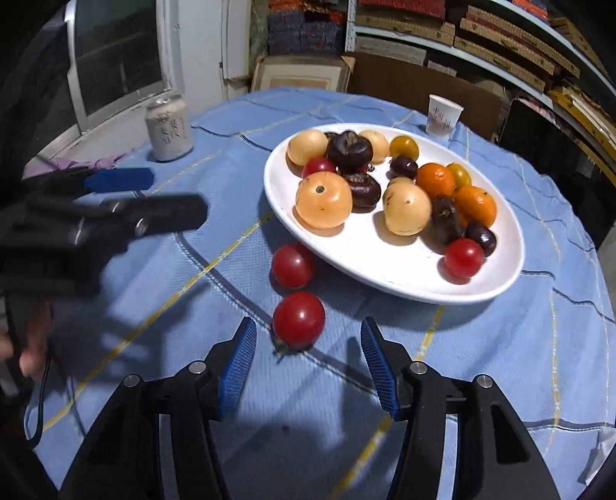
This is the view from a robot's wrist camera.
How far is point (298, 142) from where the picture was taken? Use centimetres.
The depth is 20.1cm.
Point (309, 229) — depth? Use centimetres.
Point (309, 229) sits about 17.2cm away.
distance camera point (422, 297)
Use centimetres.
Close to 11.5cm.
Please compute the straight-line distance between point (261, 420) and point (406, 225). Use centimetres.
Just about 15.9cm.
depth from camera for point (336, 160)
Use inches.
Roughly 7.6in from the viewpoint.
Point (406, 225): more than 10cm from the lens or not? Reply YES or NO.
YES.
